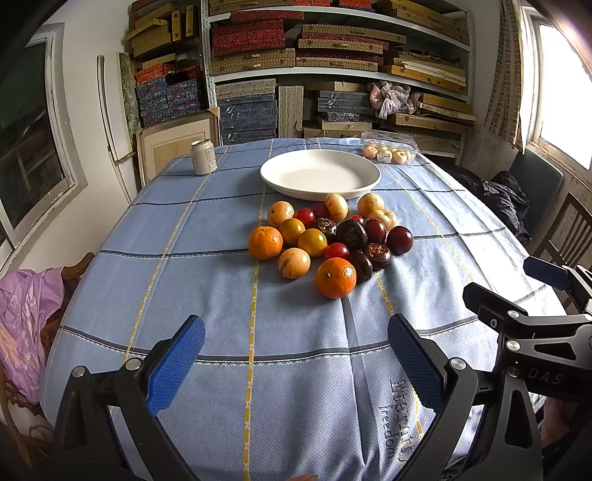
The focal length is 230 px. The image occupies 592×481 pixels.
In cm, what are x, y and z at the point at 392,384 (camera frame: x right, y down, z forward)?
(9.1, 12.7, 17.8)

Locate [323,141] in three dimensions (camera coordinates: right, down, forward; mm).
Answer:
(90, -385, 723)

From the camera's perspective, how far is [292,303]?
25.9 cm

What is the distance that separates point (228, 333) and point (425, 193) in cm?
48.2

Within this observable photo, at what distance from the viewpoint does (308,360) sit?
205 millimetres

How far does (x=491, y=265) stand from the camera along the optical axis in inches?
11.15

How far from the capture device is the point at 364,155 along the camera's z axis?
0.62 m

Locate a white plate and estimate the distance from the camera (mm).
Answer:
(319, 173), 509 mm

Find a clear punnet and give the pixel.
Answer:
[390, 147]

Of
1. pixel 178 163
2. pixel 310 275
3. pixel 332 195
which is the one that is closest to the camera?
pixel 310 275

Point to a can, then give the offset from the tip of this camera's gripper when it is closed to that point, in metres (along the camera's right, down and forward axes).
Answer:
[203,156], offset (-0.243, -0.281, 0.387)

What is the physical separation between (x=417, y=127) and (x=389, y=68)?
1.522 feet

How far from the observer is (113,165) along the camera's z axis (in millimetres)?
1073

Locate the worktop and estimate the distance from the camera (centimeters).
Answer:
[184, 236], 35.6 centimeters

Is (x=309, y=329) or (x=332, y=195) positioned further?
(x=332, y=195)

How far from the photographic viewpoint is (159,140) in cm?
121.2

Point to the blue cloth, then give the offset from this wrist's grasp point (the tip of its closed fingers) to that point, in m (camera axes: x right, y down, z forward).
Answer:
[221, 296], offset (-0.093, 0.020, 0.136)

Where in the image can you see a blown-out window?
[562,88]

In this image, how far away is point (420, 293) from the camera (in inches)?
10.17

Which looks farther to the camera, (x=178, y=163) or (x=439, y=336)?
(x=178, y=163)

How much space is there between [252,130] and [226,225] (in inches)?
50.61

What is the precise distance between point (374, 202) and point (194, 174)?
0.48 m

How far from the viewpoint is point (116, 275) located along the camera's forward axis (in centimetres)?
28.3
